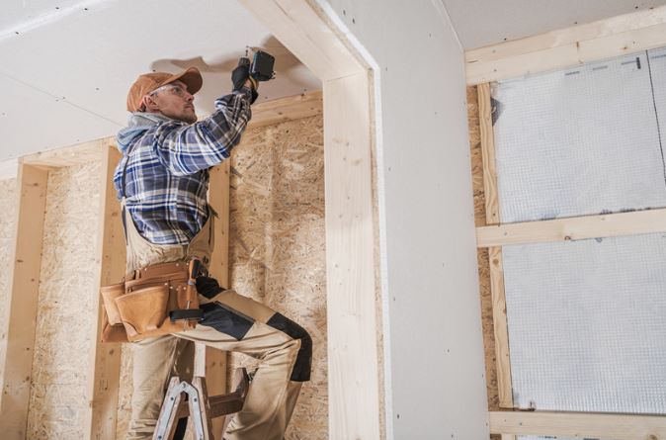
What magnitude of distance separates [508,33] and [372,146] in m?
1.32

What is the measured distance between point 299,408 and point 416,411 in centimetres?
123

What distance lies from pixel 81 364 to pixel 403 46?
274cm

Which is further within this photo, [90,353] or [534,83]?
[90,353]

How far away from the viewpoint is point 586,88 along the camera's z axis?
2.36 m

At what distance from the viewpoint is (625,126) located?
2.27 meters

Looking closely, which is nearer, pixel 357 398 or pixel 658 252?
pixel 357 398

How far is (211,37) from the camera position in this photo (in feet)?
7.04

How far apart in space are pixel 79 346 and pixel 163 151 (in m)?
2.06

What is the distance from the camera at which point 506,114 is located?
8.21ft

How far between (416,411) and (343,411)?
0.86ft

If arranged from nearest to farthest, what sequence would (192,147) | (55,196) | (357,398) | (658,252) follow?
(357,398), (192,147), (658,252), (55,196)

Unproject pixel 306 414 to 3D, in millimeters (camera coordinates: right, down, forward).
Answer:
(-130, 966, 2652)

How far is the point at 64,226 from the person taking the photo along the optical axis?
3.54m

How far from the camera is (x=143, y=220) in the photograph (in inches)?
75.0

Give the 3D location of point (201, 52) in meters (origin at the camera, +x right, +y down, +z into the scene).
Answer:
(-0.56, -0.71, 2.28)

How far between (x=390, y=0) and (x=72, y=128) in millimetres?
2156

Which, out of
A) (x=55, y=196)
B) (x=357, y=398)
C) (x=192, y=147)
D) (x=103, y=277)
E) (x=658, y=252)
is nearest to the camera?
(x=357, y=398)

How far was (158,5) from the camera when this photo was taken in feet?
6.29

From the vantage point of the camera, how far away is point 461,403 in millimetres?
1973

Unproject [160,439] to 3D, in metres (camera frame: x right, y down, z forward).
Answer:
(-0.57, 0.73, 1.77)

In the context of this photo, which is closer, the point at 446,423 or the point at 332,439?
the point at 332,439

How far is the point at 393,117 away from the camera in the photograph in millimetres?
1649
